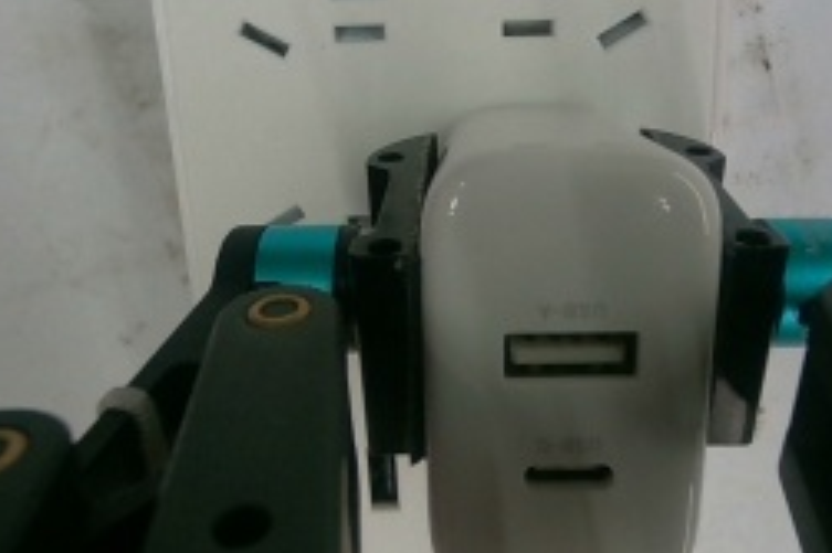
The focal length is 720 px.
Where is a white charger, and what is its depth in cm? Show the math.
Location: (571, 210)
Opposite edges: (425, 354), (711, 354)
Span in the image = 711 - 425 = 286 px
Real span ≈ 3.3 cm
Distance from the camera = focal length · real span / span in the image = 720 · 3.3 / 286 = 8.3 cm
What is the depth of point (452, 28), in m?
0.108
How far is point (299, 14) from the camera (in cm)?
10.7
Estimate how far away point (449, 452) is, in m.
0.088
